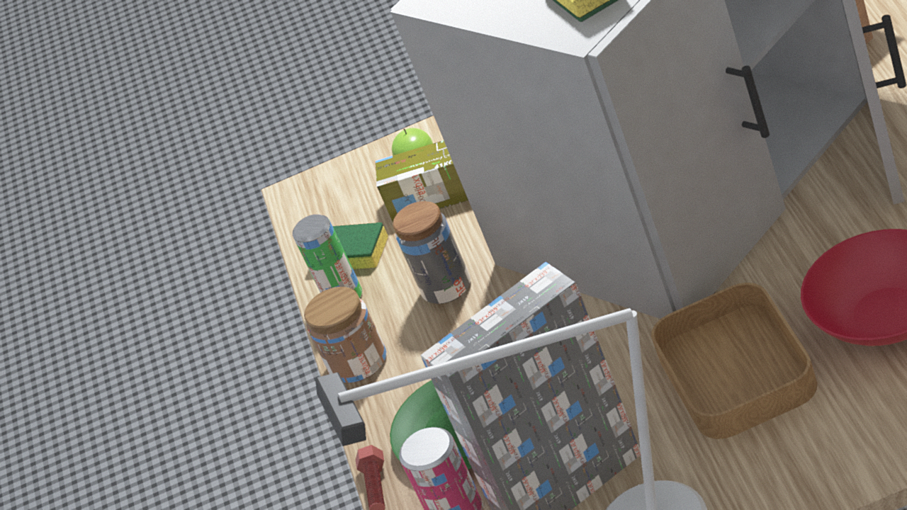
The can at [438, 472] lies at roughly 248 cm from the camera.
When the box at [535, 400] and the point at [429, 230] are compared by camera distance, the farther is the point at [429, 230].
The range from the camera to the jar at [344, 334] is 275 cm.
